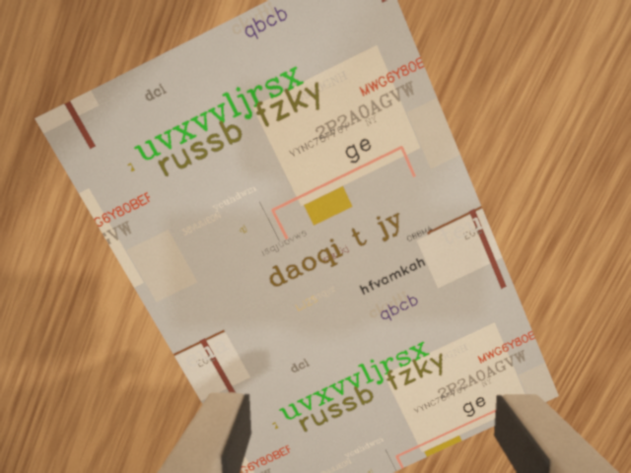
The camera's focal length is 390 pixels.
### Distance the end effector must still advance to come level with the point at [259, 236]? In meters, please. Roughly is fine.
0.14

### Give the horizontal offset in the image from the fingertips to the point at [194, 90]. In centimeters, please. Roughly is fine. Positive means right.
-9

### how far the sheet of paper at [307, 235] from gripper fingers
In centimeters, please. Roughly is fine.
14

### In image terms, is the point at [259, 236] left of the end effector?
Yes.

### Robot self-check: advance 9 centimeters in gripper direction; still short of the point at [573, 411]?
Yes.

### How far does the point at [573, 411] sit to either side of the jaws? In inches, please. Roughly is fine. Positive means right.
+6

